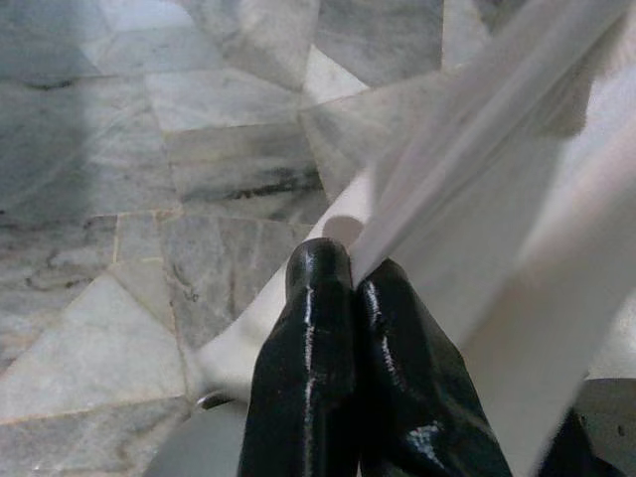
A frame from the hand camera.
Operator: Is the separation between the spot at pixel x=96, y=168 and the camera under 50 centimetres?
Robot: No.
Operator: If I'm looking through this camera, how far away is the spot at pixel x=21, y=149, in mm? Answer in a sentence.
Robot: From the lens, the spot at pixel x=21, y=149 is about 770 millimetres away.
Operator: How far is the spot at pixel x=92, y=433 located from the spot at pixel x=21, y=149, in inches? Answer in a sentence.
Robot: The actual distance between the spot at pixel x=92, y=433 and the spot at pixel x=21, y=149 is close to 21.9 inches.
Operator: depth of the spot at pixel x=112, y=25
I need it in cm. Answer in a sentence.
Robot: The estimated depth of the spot at pixel x=112, y=25 from the camera is 86.5 centimetres.
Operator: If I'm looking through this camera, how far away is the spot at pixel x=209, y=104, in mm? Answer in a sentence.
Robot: From where the picture was taken, the spot at pixel x=209, y=104 is about 828 millimetres away.
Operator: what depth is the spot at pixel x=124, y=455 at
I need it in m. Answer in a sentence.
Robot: The spot at pixel x=124, y=455 lies at roughly 0.582 metres from the camera.
